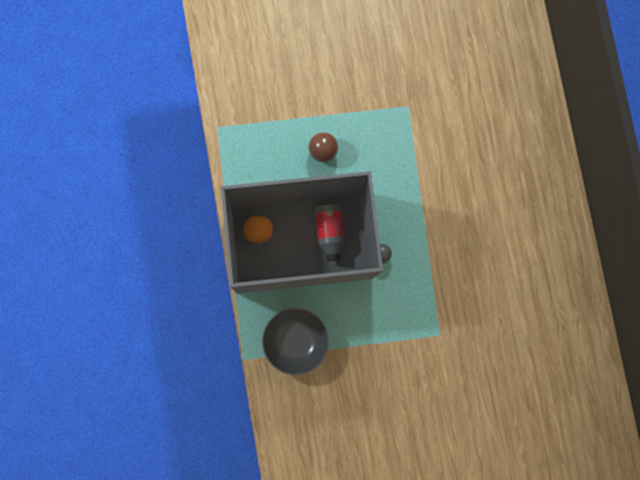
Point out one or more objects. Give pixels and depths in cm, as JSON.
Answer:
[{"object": "ball", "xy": [323, 147], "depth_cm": 182.9}, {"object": "bowl", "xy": [295, 341], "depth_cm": 183.7}]

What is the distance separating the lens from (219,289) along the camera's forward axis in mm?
2477

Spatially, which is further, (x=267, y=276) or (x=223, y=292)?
(x=223, y=292)

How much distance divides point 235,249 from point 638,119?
1.44 meters

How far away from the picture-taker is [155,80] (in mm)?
2547

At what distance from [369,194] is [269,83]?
40.9 cm

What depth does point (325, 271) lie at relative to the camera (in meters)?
1.86

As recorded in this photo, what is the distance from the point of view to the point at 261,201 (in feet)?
6.04

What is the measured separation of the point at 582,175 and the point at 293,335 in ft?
2.45

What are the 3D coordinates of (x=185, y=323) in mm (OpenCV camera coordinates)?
(-394, 245, 2461)

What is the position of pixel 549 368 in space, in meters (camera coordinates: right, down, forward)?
(0.507, 0.284, 1.855)

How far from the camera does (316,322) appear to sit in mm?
1819

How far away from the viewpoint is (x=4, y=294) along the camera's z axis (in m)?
2.45

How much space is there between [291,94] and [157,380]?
3.267 ft

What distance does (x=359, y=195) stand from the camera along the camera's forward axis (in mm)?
1881

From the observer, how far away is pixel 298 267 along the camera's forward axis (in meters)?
1.86
